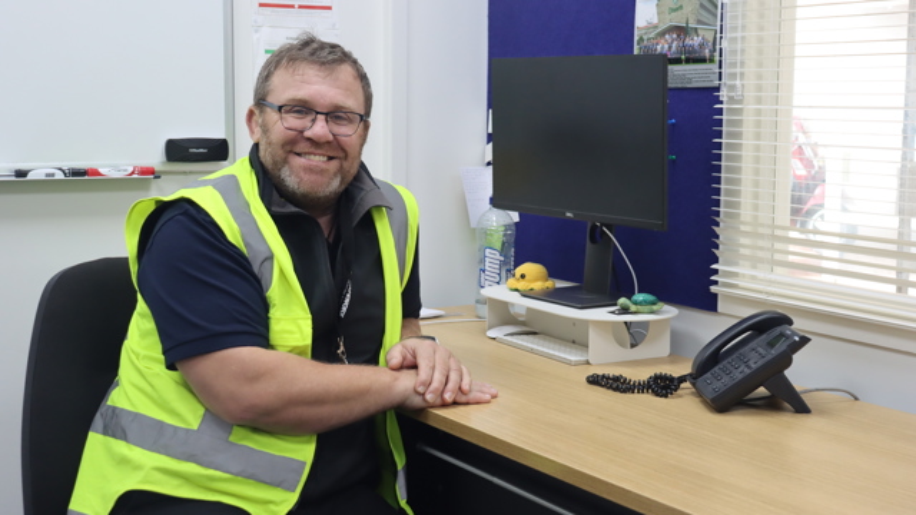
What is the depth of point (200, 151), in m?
2.426
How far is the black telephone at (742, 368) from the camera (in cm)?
170.9
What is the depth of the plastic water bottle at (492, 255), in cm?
263.1
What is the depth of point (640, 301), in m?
2.043
